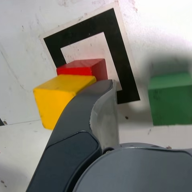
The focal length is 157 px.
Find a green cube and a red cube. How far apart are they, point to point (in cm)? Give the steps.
Green cube: pixel (172, 97), depth ≈ 13.8 cm
Red cube: pixel (85, 68), depth ≈ 15.2 cm
Difference in the image plane ≈ 8.4 cm
Depth difference = 15.2 - 13.8 = 1.4 cm
Distance = √(difference in the image plane² + depth difference²) = √(8.4² + 1.4²) = 8.5 cm
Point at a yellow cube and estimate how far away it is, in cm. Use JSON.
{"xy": [60, 96], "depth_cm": 12.3}
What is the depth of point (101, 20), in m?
0.167
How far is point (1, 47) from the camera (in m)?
0.220
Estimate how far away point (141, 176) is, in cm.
5.1
